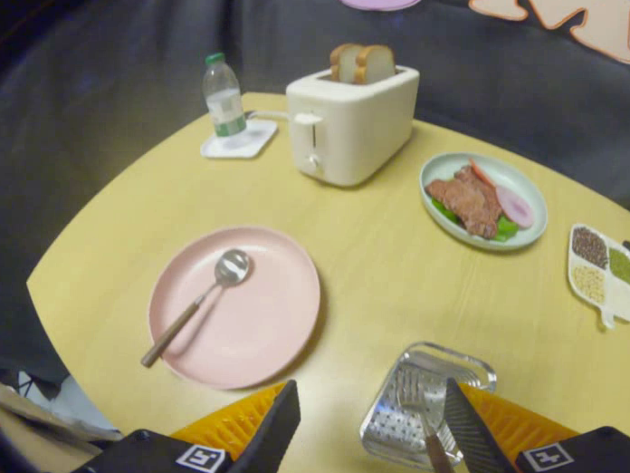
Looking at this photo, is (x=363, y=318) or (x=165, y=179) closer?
(x=363, y=318)

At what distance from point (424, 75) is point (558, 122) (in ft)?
1.026

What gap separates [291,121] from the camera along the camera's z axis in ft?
1.305

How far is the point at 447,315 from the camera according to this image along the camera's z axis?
29.8 cm

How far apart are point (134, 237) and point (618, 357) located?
0.778 metres

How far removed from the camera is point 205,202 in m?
0.475

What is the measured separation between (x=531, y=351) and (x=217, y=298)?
386mm

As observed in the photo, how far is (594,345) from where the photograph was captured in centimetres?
22.5

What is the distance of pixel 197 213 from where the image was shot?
1.510 ft

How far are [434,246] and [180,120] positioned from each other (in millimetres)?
953

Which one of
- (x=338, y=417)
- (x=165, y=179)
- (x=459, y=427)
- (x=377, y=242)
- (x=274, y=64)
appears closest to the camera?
(x=459, y=427)

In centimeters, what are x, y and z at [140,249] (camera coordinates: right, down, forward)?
(-29.1, 1.3, 42.9)

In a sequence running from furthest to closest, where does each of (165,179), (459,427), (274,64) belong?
1. (274,64)
2. (165,179)
3. (459,427)

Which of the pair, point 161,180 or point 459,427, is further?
point 161,180

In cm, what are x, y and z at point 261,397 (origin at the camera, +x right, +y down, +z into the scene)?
(-2.9, 8.3, 11.7)

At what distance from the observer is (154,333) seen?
0.306 m

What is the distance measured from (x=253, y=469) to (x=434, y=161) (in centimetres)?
47.7

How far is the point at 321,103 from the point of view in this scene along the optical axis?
33.4 cm

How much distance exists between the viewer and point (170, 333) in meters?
0.286

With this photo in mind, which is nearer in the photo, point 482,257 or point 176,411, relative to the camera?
point 176,411

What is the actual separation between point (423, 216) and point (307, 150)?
199 mm

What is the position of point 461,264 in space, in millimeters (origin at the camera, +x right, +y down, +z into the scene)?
(182, 37, 339)

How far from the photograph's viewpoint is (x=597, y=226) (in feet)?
1.127
